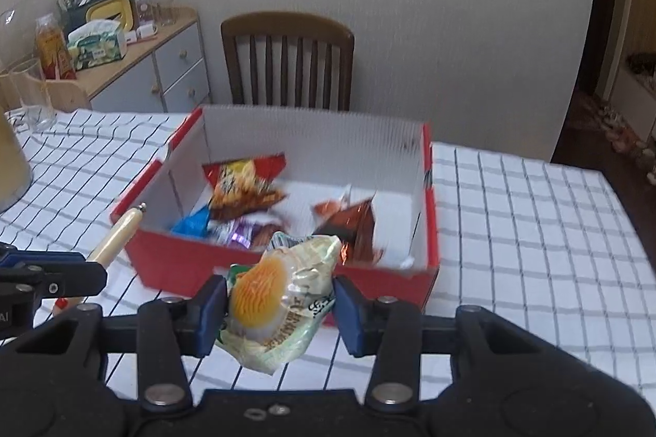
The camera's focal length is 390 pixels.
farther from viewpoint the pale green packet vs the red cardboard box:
The red cardboard box.
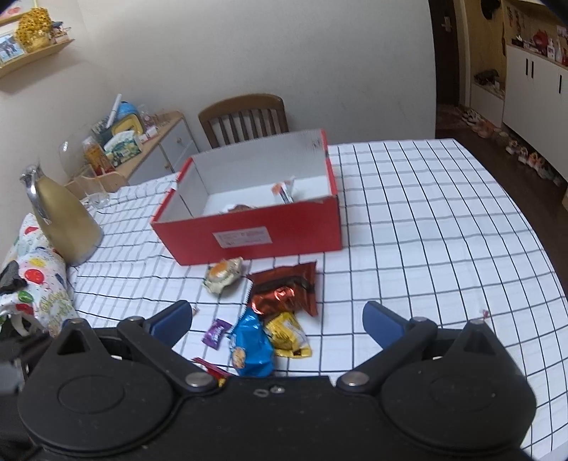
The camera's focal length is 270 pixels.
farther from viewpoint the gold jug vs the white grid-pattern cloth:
The gold jug.
